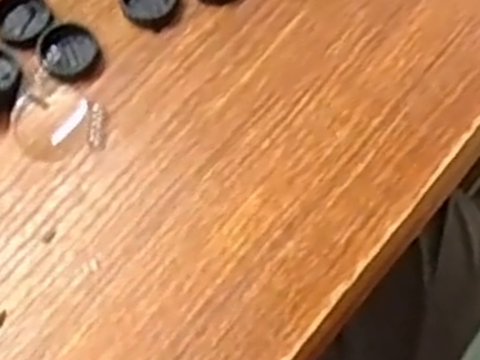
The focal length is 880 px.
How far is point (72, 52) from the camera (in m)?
0.318
